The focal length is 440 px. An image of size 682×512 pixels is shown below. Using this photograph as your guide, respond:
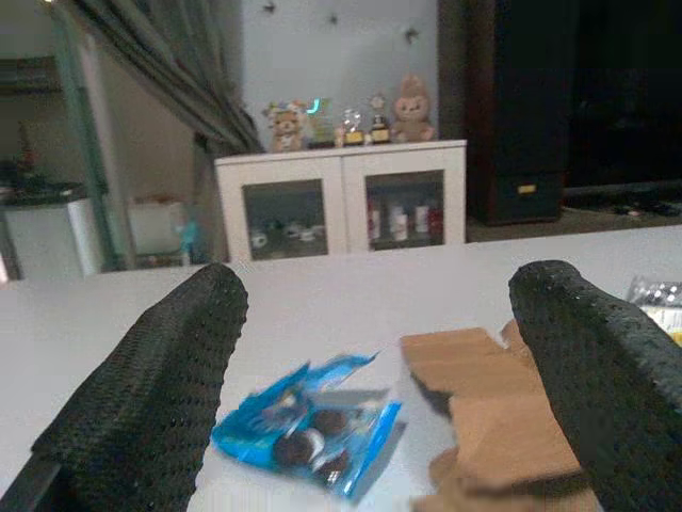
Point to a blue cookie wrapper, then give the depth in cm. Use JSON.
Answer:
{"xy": [310, 426], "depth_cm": 31.4}

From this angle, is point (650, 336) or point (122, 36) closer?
point (650, 336)

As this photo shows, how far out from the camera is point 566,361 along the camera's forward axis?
0.080 meters

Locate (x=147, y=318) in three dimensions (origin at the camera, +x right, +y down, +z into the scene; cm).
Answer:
(-3.4, 1.1, 7.5)

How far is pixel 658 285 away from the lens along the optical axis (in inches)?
16.86

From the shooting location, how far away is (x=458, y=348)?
42.4 centimetres

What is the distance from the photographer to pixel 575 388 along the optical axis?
78 millimetres

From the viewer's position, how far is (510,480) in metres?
0.236

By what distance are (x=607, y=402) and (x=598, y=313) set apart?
0.046 ft

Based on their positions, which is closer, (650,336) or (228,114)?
(650,336)

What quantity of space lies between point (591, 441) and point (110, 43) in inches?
66.14

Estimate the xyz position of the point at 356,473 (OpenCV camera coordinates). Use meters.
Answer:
(0.006, 0.135, 0.268)

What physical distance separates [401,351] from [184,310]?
38.3 centimetres

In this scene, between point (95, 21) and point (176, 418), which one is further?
point (95, 21)

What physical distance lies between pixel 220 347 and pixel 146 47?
1.590m

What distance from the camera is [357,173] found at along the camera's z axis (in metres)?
1.234

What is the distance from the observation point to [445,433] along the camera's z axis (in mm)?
319

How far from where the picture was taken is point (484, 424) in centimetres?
27.8
